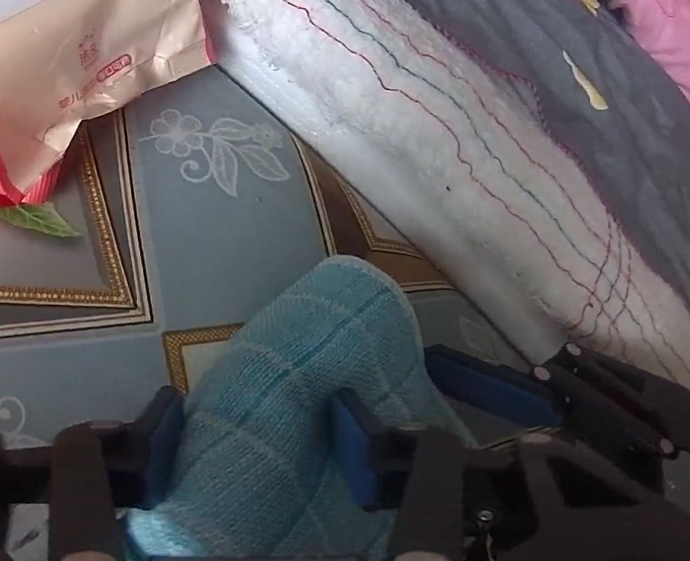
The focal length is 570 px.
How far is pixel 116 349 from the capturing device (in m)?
0.180

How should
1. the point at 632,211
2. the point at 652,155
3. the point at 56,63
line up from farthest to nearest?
the point at 652,155
the point at 632,211
the point at 56,63

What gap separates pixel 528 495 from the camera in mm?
77

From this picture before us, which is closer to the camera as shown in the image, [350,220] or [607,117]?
[350,220]

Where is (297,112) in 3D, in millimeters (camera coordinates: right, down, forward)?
(-19, -71, 232)

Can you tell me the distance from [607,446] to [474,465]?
0.148 meters

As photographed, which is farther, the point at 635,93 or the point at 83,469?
the point at 635,93

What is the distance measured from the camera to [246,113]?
23.6 centimetres

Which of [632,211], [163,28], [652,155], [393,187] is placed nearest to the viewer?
[163,28]

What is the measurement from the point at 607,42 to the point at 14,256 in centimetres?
44.7

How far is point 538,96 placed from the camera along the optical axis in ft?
0.923

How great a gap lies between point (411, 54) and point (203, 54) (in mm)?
84

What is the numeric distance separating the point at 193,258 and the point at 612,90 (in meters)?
0.338

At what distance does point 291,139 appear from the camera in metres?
0.243

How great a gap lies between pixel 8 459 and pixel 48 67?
0.132 m

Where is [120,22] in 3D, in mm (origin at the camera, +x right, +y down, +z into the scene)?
(-77, -92, 175)

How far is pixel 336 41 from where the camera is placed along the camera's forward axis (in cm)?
20.8

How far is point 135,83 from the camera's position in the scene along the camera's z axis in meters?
0.190

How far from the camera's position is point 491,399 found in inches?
8.48

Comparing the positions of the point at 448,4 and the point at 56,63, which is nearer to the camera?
the point at 56,63

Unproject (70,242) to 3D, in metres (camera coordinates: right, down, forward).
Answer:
(-0.096, -0.013, 0.183)

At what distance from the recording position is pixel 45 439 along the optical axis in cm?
15.8

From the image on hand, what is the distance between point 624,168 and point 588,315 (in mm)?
116
